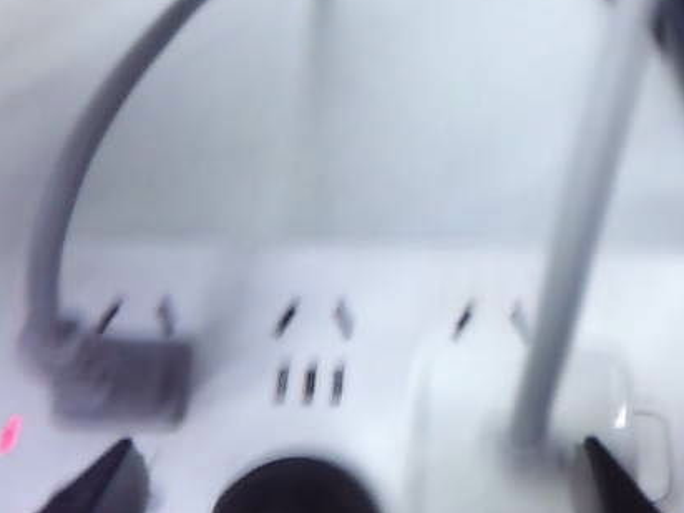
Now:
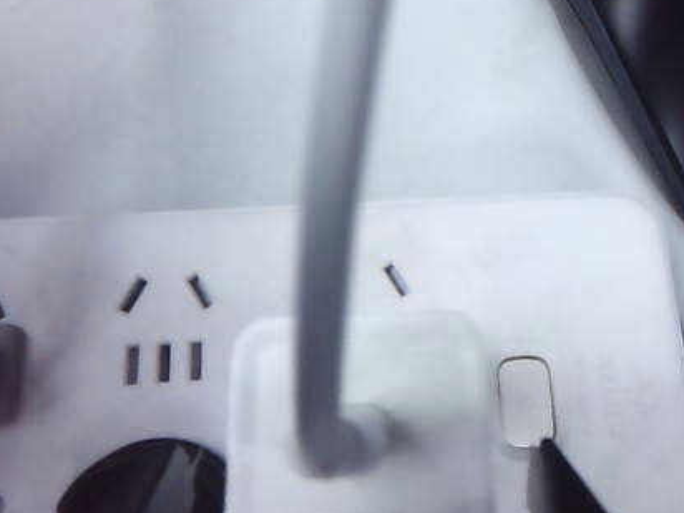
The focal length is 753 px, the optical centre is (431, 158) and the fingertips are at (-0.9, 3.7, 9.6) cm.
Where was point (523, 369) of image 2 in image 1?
[644, 424]
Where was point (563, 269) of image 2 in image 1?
out of view
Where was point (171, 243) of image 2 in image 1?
[320, 272]
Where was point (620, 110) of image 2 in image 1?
out of view
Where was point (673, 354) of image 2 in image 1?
out of view
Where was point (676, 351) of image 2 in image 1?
out of view
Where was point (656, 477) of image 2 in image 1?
out of view
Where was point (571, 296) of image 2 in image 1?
out of view
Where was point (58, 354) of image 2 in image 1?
[218, 368]
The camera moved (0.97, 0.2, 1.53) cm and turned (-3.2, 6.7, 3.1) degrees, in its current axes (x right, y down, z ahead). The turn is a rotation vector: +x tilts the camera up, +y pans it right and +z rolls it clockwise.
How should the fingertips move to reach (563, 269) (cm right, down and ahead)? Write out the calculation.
Same point in image 1: out of view, so can't triangulate
Estimated depth ≈ 17.0 cm
Right of the camera = (x - centre x) × depth / focal length = (563 - 431) × 17.0 / 753 = 3.0 cm
Down from the camera = (y - centre y) × depth / focal length = (269 - 158) × 17.0 / 753 = 2.5 cm
From the fingertips = (right, down, depth) - fingertips = (3.0, 2.5, 17.0) - (-0.9, 3.7, 9.6) = (3.9, -1.2, 7.4) cm
Between the fingers? no
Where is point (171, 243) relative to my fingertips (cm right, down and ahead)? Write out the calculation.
Same point in image 1: (320, 272)
Lens distortion: small
Without the rotation = (320, 272) rotated by (3.2, -6.7, -3.1) degrees = (235, 240)
Parallax in x = 235 - 171 = 64 px
Pixels from centre = 235 - 431 = -196 px
Depth = (focal length × move right - pixels from centre × move ahead) / parallax = (753 × 0.97 - (-196) × 1.53) / 64 = (730.41 - (-299.88)) / 64 = 1030.29 / 64 = 16.1 cm
Right of the camera = (x - centre x) × depth / focal length = (171 - 431) × 16.1 / 753 = -5.6 cm
Down from the camera = (y - centre y) × depth / focal length = (243 - 158) × 16.1 / 753 = 1.8 cm
From the fingertips = (right, down, depth) - fingertips = (-5.6, 1.8, 16.1) - (-0.9, 3.7, 9.6) = (-4.7, -1.9, 6.5) cm
Between the fingers? no
